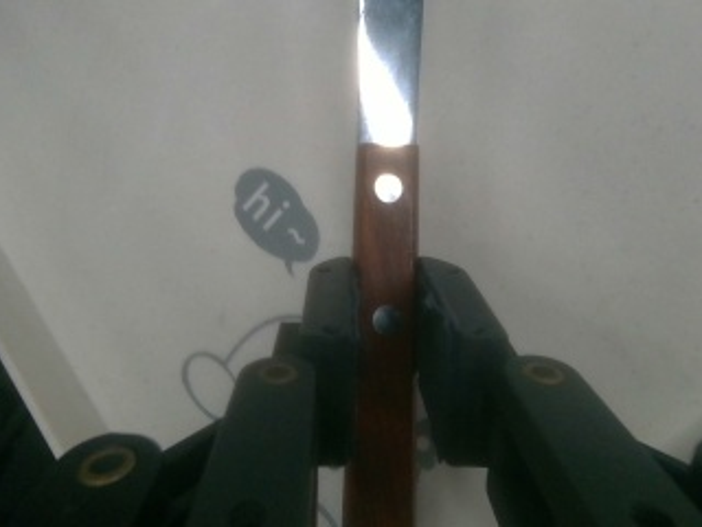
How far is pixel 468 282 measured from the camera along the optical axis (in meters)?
0.089

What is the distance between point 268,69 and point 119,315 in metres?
0.087

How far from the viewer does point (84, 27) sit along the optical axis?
156 millimetres

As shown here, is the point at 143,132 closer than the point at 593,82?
No

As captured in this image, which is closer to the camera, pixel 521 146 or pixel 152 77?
pixel 521 146

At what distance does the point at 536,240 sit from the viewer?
12.5 cm

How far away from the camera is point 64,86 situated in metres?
0.155

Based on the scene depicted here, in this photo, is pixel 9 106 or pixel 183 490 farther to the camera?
pixel 9 106

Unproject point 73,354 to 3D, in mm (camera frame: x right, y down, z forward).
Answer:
(-85, 28, 143)

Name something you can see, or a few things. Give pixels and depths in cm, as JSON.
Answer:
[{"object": "blade", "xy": [389, 66], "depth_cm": 8.8}, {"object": "brown wooden handle", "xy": [382, 330], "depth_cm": 9.1}]

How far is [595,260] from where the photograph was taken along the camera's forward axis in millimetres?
122

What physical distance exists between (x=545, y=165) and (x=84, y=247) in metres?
0.138

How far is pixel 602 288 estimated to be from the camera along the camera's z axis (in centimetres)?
12.1

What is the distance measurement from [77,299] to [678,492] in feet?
0.501

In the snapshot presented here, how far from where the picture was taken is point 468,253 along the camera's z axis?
0.128 meters

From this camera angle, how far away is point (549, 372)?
7.1 cm

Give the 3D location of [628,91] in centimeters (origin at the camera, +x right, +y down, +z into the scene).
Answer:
(7.3, -4.5, 12.6)

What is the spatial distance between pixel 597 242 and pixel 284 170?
0.087 metres
